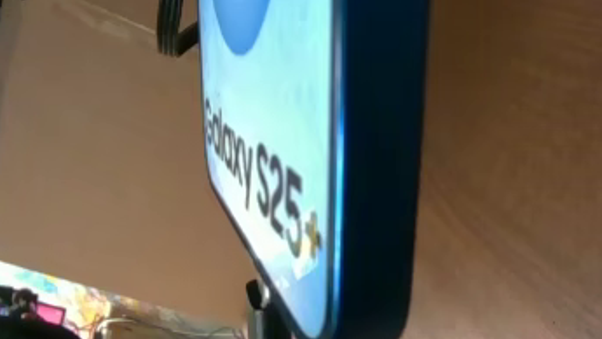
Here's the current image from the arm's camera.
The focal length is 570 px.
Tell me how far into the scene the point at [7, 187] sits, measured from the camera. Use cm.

About 74.7 cm

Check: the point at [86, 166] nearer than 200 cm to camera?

Yes

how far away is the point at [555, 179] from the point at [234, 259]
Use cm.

About 55.8 cm

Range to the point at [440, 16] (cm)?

About 63.6 cm

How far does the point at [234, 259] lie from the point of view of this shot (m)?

About 0.873 m

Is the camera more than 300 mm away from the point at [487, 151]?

Yes

